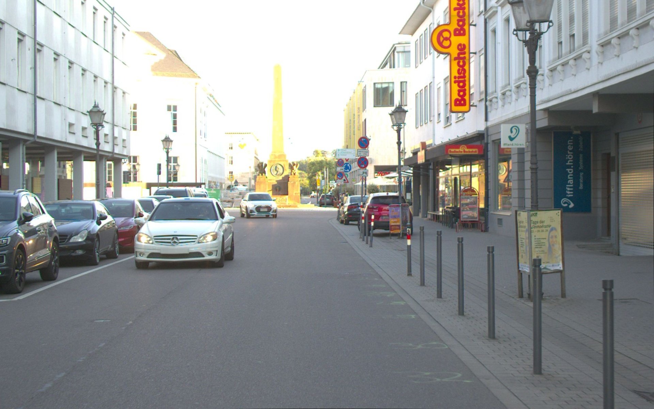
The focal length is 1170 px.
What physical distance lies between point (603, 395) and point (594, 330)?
4153 mm

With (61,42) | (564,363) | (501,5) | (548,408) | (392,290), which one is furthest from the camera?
(61,42)

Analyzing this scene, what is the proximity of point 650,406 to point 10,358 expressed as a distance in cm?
562

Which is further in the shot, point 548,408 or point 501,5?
point 501,5

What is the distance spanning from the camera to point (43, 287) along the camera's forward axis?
18403 millimetres

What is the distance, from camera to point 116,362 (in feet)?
33.4

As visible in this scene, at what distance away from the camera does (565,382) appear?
9.51 metres

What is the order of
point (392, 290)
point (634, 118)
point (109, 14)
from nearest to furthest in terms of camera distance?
point (392, 290), point (634, 118), point (109, 14)

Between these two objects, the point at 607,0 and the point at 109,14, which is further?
the point at 109,14

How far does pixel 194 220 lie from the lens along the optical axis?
23830mm

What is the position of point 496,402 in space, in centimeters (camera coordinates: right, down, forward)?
(125, 146, 851)

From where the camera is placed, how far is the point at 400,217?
134 feet

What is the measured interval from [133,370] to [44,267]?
9.14 m

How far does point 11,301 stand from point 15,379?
23.3 feet

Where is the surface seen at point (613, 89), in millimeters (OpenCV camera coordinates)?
(6421, -2439, 25912)

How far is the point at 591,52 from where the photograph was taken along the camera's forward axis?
1108 inches

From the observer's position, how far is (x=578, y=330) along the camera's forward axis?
13.2 meters

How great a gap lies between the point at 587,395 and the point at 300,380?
7.39 ft

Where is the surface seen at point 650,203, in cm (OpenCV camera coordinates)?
(898, 10, 3219)

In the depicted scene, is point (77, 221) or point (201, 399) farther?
point (77, 221)

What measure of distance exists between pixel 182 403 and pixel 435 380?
2.33m

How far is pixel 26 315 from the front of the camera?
14.3 meters

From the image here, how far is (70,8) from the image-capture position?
5078cm
